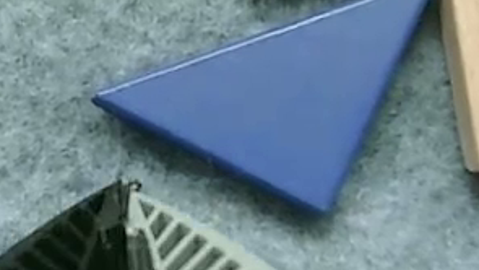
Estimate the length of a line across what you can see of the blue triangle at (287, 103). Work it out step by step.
Real size ≈ 3.3 cm
Opposite edges: (263, 35), (325, 209)
Apparent size = √((325 - 263)² + (209 - 35)²) = 185 px
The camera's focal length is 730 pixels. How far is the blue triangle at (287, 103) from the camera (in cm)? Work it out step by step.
Depth = focal length · real size / apparent size = 730 · 3.3 / 185 = 13.0 cm
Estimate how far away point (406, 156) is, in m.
0.134
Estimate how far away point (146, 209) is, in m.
0.123
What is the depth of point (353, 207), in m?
0.134
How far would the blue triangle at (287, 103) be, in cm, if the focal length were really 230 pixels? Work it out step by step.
Depth = focal length · real size / apparent size = 230 · 3.3 / 185 = 4.1 cm
